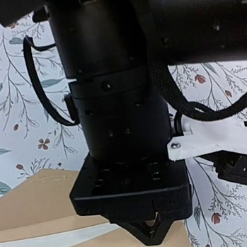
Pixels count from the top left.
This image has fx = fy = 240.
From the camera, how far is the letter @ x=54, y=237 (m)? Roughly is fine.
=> 0.20
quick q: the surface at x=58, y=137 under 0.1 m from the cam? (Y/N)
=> N
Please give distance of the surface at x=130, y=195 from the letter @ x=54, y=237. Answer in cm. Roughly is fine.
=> 12
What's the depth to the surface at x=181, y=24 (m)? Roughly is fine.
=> 0.09
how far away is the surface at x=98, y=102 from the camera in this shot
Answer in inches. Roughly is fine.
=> 5
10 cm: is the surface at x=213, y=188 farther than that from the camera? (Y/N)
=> Y
